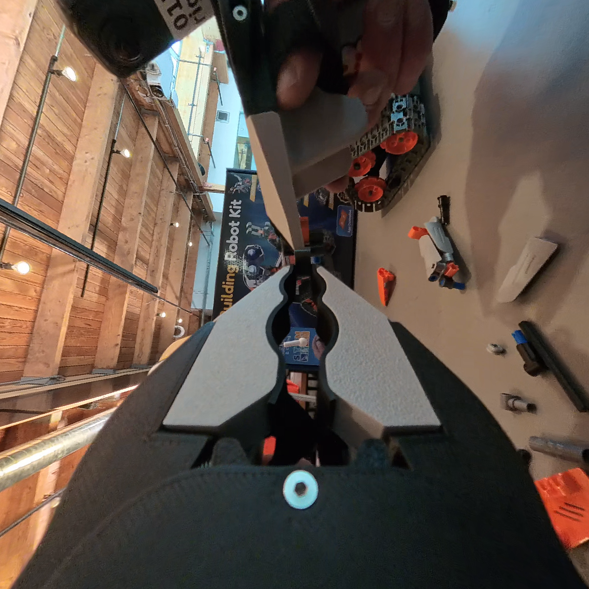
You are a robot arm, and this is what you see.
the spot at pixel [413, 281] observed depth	268 mm
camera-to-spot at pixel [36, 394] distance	2509 mm
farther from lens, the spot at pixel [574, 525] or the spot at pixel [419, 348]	the spot at pixel [574, 525]
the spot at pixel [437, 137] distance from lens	249 mm
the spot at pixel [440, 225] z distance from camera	225 mm
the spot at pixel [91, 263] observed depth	3364 mm
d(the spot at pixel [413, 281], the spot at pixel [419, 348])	203 mm
